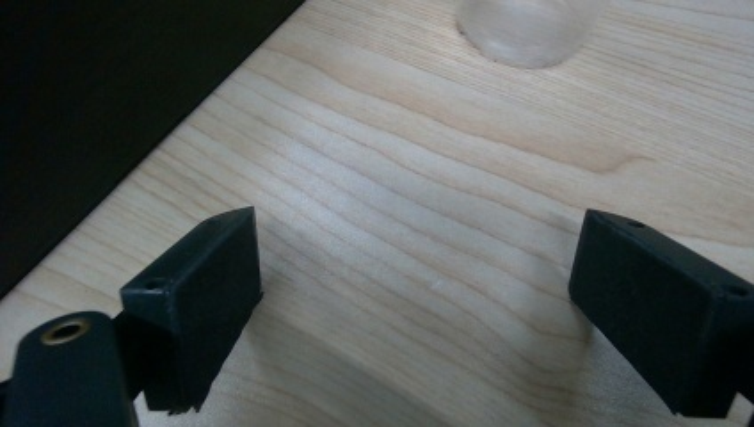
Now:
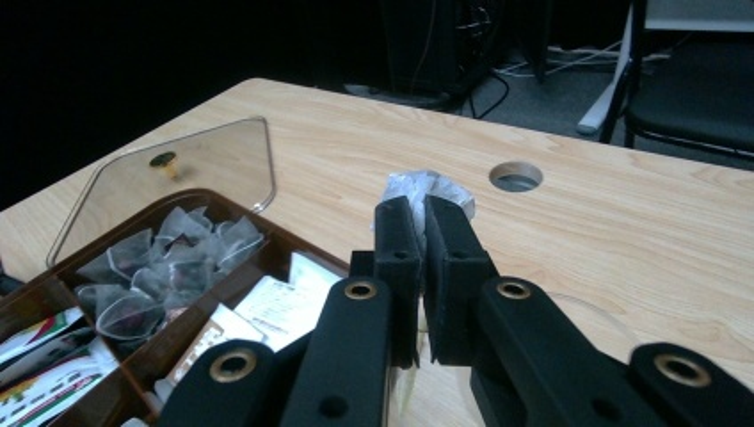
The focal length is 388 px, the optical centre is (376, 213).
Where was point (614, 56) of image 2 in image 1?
out of view
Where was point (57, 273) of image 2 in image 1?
out of view
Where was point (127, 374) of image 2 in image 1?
out of view
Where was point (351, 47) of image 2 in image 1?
out of view
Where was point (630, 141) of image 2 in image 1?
out of view
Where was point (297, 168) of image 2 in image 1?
out of view
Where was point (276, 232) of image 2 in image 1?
out of view
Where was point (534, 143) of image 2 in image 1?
out of view
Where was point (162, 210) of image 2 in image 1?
out of view
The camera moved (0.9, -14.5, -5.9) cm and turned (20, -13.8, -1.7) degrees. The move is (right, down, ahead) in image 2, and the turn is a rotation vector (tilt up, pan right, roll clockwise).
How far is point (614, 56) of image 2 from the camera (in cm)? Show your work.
Match in image 1: out of view, so can't triangulate
Depth by eye ≈ 178.2 cm
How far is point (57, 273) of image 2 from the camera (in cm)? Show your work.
Match in image 1: out of view, so can't triangulate
Depth by eye ≈ 29.6 cm
